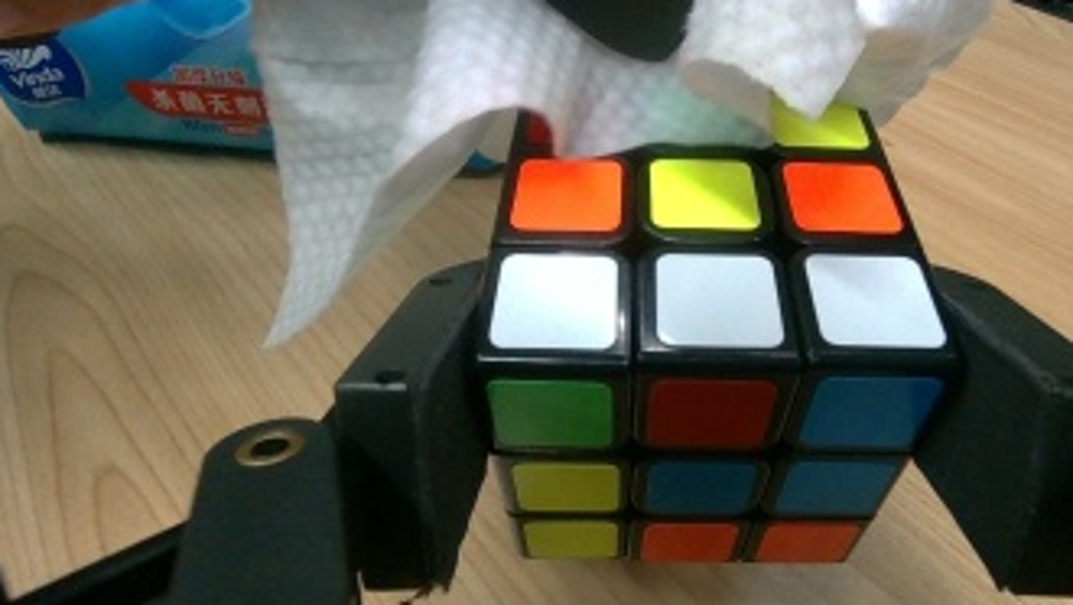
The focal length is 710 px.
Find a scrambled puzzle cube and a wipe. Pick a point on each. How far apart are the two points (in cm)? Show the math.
Scrambled puzzle cube: pixel (713, 382), depth ≈ 7.9 cm
Wipe: pixel (427, 73), depth ≈ 10.3 cm
Difference across the image ≈ 5.7 cm
Depth difference = 10.3 − 7.9 = 2.4 cm
Straight-line distance = √(difference across the image² + depth difference²) = √(5.7² + 2.4²) = 6.2 cm
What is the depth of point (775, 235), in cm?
9.0
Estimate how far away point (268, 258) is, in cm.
22.8
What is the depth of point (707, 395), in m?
0.081
